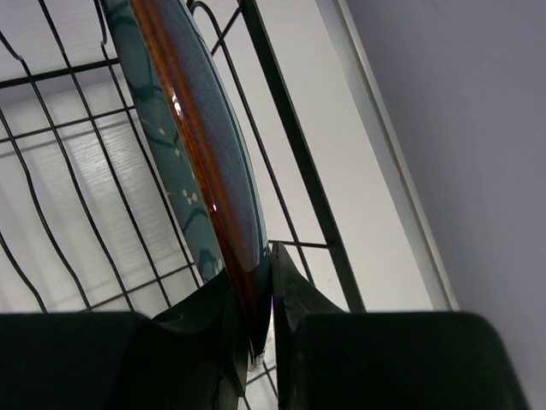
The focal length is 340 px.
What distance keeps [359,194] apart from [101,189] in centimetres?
23.8

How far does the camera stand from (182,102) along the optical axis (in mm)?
81

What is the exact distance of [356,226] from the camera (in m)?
0.346

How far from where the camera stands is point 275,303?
8.6cm

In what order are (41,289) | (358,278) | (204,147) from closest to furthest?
(204,147) → (41,289) → (358,278)

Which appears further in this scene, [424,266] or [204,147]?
[424,266]

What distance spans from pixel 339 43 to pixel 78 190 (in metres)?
0.291

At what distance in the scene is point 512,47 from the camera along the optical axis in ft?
0.836

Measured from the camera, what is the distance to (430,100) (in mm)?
335

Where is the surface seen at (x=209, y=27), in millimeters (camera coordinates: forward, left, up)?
(295, 55, 155)

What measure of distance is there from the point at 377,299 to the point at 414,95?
0.707ft

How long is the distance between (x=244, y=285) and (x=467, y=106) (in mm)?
301

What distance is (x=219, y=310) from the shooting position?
0.256 feet

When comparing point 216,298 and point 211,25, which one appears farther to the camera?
point 211,25

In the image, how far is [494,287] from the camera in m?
0.360

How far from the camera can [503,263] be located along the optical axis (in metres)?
0.339

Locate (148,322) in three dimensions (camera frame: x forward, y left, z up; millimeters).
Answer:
(33, 12, -12)

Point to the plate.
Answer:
[183,145]
